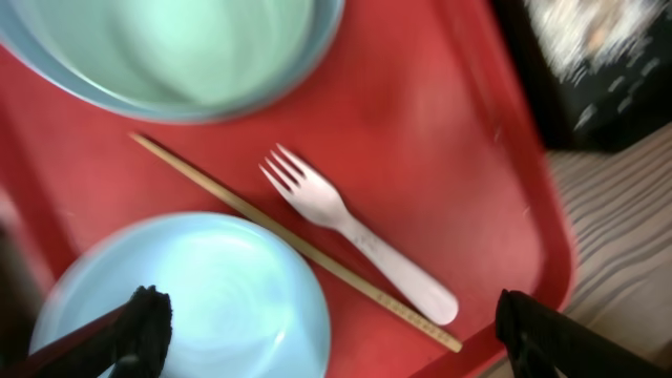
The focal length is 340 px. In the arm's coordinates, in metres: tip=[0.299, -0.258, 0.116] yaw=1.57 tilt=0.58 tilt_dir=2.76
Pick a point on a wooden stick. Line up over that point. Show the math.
Wooden stick: pixel (299, 250)
Where the gripper would land: (294, 263)
Gap right in the image ≈ 0.005 m
Gap up in the image ≈ 0.006 m
Image right, in the arm's axes = (cos(yaw), sin(yaw)) = (cos(1.57), sin(1.57)) = (0.001, 1.000)
Image up, in the arm's axes = (-sin(yaw), cos(yaw)) = (-1.000, 0.001)
Move = gap right × image right + gap up × image up = 0.005 × (0.001, 1.000) + 0.006 × (-1.000, 0.001) = (-0.006, 0.005) m
New position = tip + move = (0.299, -0.258) + (-0.006, 0.005) = (0.293, -0.253) m
Distance to move = √((-0.006)² + 0.005²) = 0.008 m
Lined up before moving (within 0.02 m)? 0.008 < 0.02, so yes
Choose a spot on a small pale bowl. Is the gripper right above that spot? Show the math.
Small pale bowl: pixel (201, 299)
Where the gripper would land: (294, 263)
Gap right in the image ≈ -0.050 m
Gap up in the image ≈ -0.021 m
Image right, in the arm's axes = (cos(yaw), sin(yaw)) = (cos(1.57), sin(1.57)) = (0.001, 1.000)
Image up, in the arm's axes = (-sin(yaw), cos(yaw)) = (-1.000, 0.001)
Move = gap right × image right + gap up × image up = -0.050 × (0.001, 1.000) + (-0.021) × (-1.000, 0.001) = (0.021, -0.050) m
New position = tip + move = (0.299, -0.258) + (0.021, -0.050) = (0.320, -0.308) m
Distance to move = √(0.021² + (-0.050)²) = 0.054 m
Lined up (within 0.02 m)? 0.054 ≥ 0.02, so no
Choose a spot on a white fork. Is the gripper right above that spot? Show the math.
White fork: pixel (357, 236)
Where the gripper would land: (294, 263)
Gap right in the image ≈ 0.039 m
Gap up in the image ≈ 0.014 m
Image right, in the arm's axes = (cos(yaw), sin(yaw)) = (cos(1.57), sin(1.57)) = (0.001, 1.000)
Image up, in the arm's axes = (-sin(yaw), cos(yaw)) = (-1.000, 0.001)
Move = gap right × image right + gap up × image up = 0.039 × (0.001, 1.000) + 0.014 × (-1.000, 0.001) = (-0.014, 0.039) m
New position = tip + move = (0.299, -0.258) + (-0.014, 0.039) = (0.285, -0.219) m
Distance to move = √((-0.014)² + 0.039²) = 0.041 m
Lined up (within 0.02 m)? 0.041 ≥ 0.02, so no
